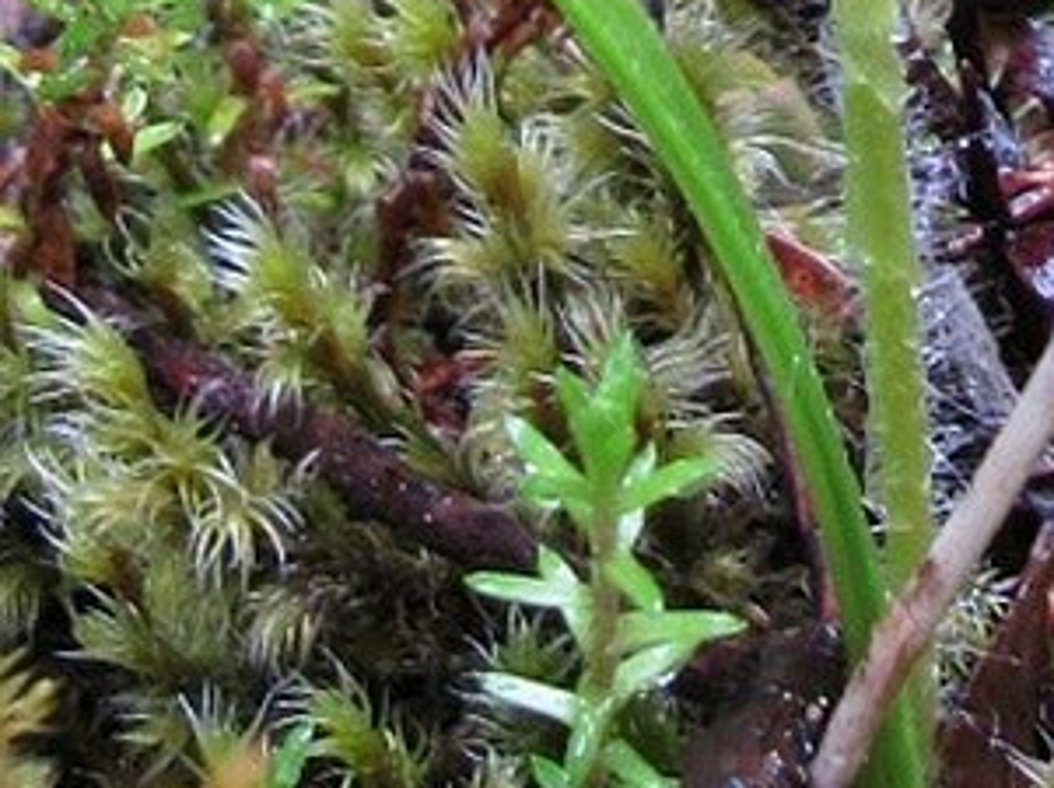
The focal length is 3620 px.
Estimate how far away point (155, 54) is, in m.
0.194
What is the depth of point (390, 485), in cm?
18.0
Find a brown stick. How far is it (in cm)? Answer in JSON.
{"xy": [316, 446], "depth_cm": 18.4}
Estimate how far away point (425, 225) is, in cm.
19.7
